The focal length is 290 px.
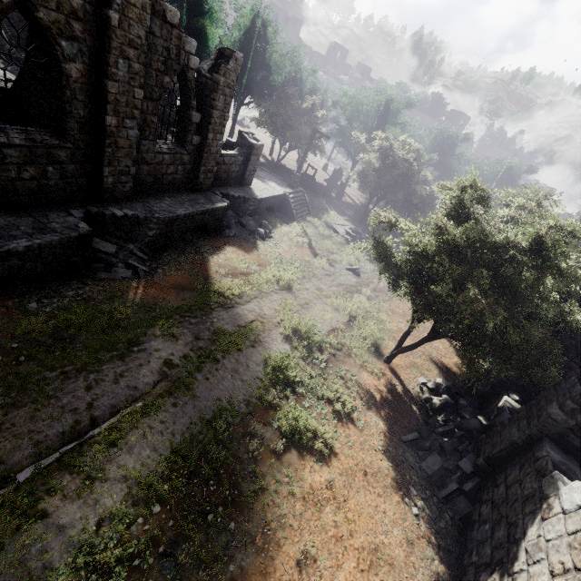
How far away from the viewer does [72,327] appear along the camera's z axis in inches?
298

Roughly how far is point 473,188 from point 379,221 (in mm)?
3020

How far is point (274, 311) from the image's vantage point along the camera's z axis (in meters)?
12.2

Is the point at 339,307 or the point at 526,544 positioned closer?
the point at 526,544

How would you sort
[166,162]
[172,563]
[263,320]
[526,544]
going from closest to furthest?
[172,563] → [526,544] → [263,320] → [166,162]

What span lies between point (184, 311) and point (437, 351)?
1286 cm

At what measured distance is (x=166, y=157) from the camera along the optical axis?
12.8 metres

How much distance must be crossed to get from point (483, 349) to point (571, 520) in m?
4.77

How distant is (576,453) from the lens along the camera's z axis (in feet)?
23.6

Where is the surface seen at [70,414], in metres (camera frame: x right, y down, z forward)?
(-4.64, 2.61, 6.12)

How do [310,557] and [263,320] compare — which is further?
[263,320]

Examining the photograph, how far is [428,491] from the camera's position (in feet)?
27.0

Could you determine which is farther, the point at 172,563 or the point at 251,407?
the point at 251,407

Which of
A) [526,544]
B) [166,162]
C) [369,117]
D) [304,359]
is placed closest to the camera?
[526,544]

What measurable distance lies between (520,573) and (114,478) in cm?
785

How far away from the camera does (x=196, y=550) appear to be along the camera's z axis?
511 centimetres

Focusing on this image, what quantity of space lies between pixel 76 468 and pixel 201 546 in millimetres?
2709

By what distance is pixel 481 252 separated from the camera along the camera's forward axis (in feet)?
29.5

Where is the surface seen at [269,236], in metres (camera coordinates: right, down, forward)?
(-1.34, -3.40, 18.27)

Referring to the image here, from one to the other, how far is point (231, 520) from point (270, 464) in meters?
1.47

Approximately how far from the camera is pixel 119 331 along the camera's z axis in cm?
777

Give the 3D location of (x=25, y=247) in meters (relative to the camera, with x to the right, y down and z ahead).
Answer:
(-6.95, -1.13, 7.62)

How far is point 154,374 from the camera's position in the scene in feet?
25.1
